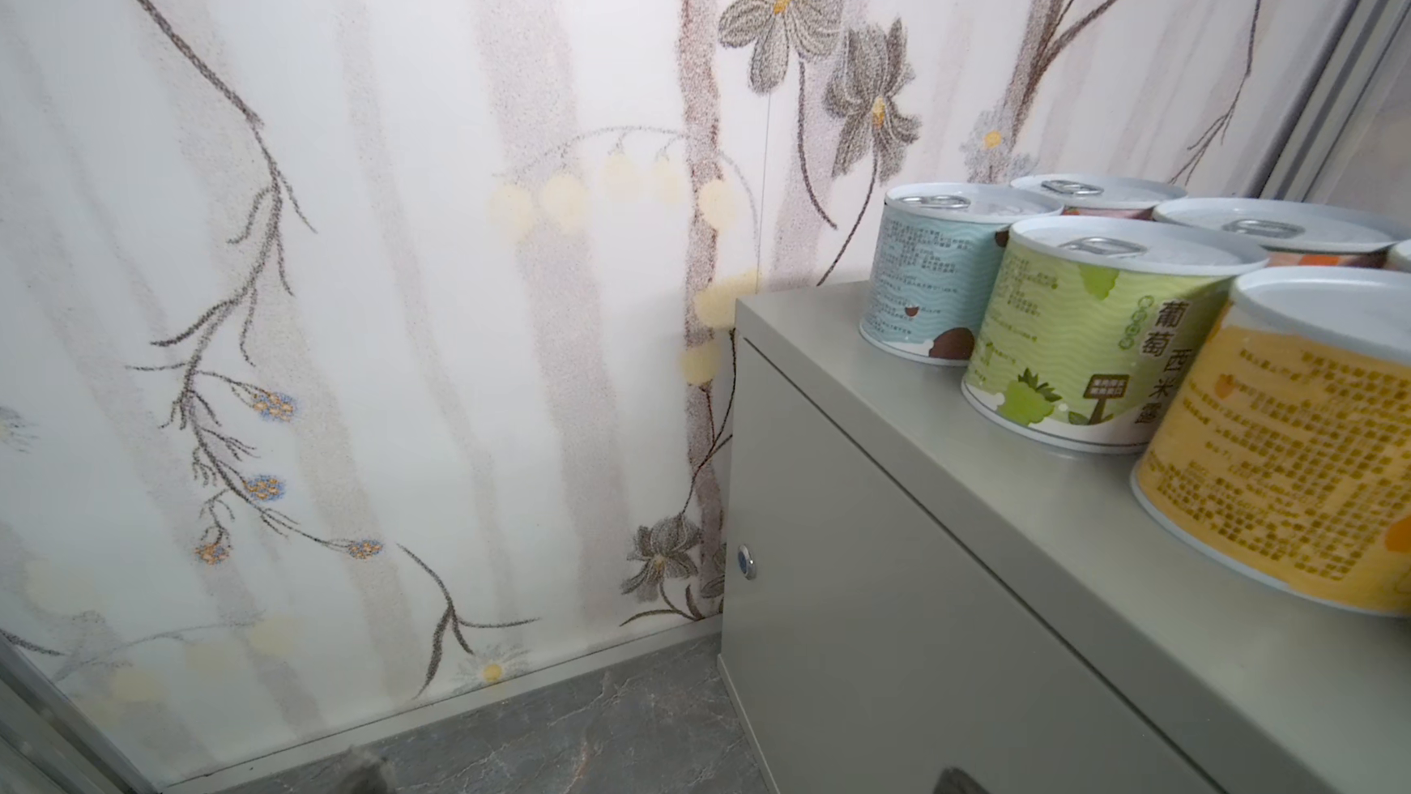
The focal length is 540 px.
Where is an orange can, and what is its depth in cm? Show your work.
Pixel: (1284, 475)
Opposite edges: (1274, 269), (1274, 586)
Apparent span = 586 − 269 = 317 px
Real span ≈ 8.7 cm
Distance = focal length × real span ÷ apparent span = 540 × 8.7 ÷ 317 = 14.8 cm
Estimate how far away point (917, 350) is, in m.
0.263
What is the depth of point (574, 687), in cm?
53.4
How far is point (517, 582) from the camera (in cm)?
52.1
